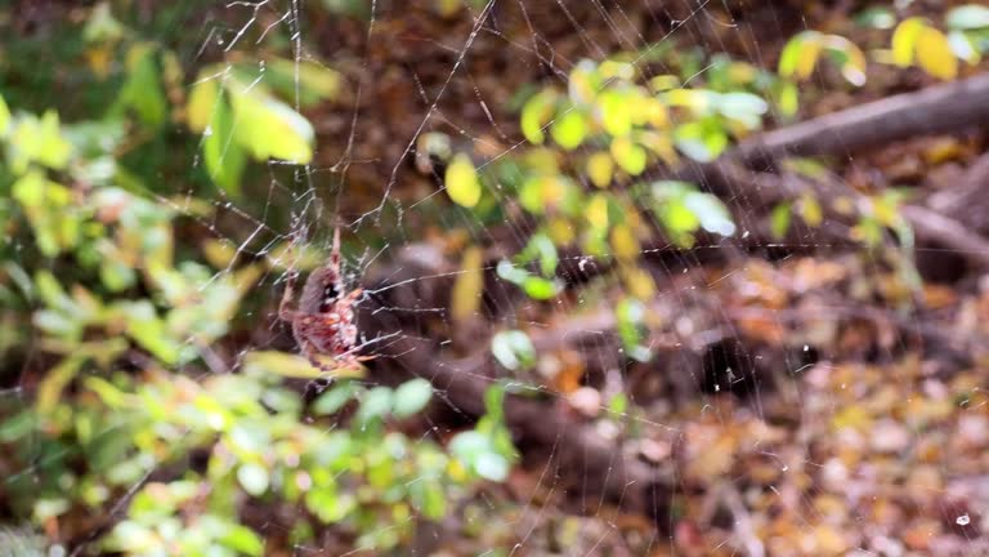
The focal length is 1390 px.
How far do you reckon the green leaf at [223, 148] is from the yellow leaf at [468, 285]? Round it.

15 centimetres or so.

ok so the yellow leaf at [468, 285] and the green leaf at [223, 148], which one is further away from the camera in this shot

It's the yellow leaf.

